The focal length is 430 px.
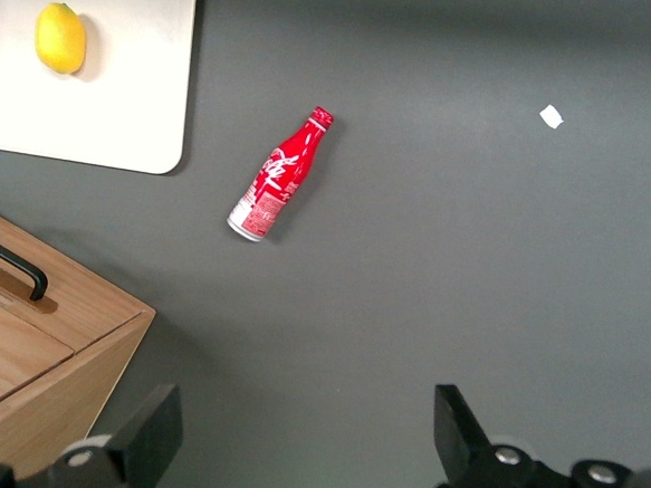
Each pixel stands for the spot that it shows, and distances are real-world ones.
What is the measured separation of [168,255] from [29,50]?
0.324 m

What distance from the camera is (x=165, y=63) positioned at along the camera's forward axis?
1.849 ft

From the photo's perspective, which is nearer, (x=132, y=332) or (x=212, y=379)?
(x=132, y=332)

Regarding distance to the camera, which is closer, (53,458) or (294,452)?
(53,458)

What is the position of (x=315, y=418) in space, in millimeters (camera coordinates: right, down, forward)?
(-15, 256, 630)

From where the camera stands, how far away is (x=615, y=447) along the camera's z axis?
0.613 m

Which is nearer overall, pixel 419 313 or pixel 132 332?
pixel 132 332

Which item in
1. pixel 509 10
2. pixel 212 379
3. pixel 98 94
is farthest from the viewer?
pixel 212 379

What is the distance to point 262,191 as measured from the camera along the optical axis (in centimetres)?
53.4

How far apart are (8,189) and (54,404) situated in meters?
0.338

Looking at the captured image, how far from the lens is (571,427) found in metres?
0.612

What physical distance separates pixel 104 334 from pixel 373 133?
16.22 inches

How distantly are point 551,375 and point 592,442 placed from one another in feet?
0.404

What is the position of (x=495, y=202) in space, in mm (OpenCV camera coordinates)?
(226, -55, 569)

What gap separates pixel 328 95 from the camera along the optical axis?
0.560 metres

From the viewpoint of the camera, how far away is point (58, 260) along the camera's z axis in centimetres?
58.1

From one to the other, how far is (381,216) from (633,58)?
1.216 ft

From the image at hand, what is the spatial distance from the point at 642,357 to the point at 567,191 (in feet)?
0.860

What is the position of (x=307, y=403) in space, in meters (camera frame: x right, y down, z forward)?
(-0.026, 0.233, 0.627)

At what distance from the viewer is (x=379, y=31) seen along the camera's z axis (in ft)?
1.784

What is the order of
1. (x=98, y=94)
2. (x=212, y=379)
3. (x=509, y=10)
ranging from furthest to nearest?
(x=212, y=379) > (x=98, y=94) > (x=509, y=10)

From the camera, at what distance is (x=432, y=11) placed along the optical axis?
53.6 cm

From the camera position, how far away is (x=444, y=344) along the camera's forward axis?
60.3 centimetres
